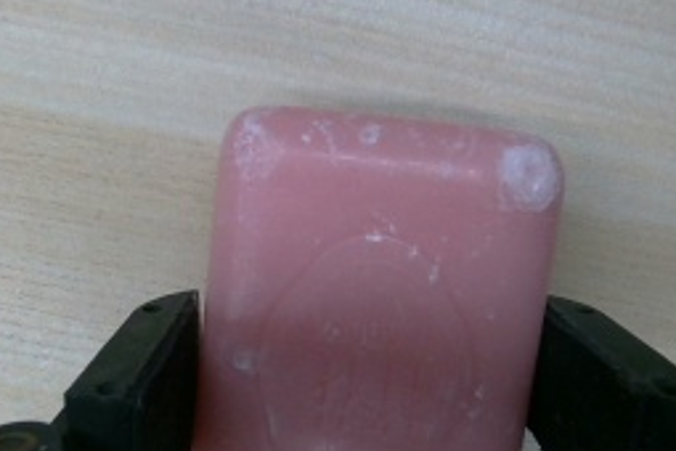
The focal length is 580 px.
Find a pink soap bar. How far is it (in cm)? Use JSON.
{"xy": [388, 213], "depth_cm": 7.8}
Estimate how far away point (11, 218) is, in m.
0.121
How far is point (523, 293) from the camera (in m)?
0.078
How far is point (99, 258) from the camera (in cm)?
12.0
